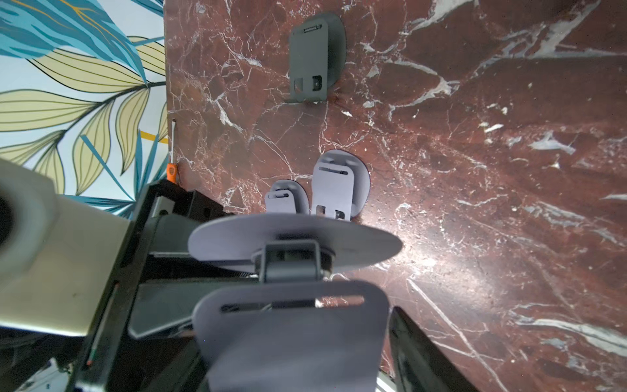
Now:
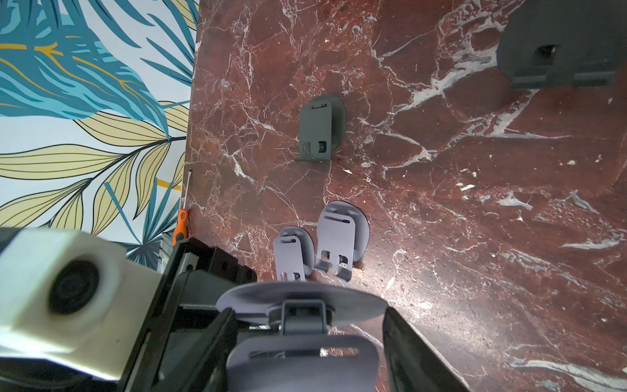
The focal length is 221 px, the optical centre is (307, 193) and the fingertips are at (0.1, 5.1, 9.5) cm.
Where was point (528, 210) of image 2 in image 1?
[569, 154]
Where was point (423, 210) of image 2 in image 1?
[435, 157]
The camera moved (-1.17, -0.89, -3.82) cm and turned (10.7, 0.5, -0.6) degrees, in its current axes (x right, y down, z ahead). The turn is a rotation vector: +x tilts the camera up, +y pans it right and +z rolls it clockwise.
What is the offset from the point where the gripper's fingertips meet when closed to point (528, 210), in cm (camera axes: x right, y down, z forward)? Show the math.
Same point in image 1: (569, 154)
Lens distortion: small
Without the rotation = (569, 154) rotated by (-10.7, -0.5, 0.6) degrees = (561, 199)
Parallax in x = 561 - 528 = 33 px
Pixels from centre = 561 - 307 = 254 px
Depth = (focal length × move right - pixels from centre × move ahead) / parallax = (221 × (-1.17) - 254 × (-3.82)) / 33 = (-258.57 - (-970.28)) / 33 = 711.71 / 33 = 21.6 cm
Right of the camera = (x - centre x) × depth / focal length = (528 - 307) × 21.6 / 221 = 21.6 cm
Down from the camera = (y - centre y) × depth / focal length = (210 - 193) × 21.6 / 221 = 1.7 cm
From the fingertips = (right, down, depth) - fingertips = (21.6, 1.7, 21.6) - (0.1, 5.1, 9.5) = (21.5, -3.4, 12.1) cm
Would closing now pinch that exact spot? no
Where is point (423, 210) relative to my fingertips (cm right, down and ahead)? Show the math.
Same point in image 1: (435, 157)
Lens distortion: small, but non-square pixels can throw off triangulation
Depth ≈ 26.6 cm
Right of the camera ≈ 14.0 cm
Down from the camera ≈ 1.9 cm
From the fingertips = (right, down, depth) - fingertips = (14.0, 1.9, 26.6) - (0.1, 5.1, 9.5) = (13.9, -3.2, 17.1) cm
Would closing now pinch that exact spot? no
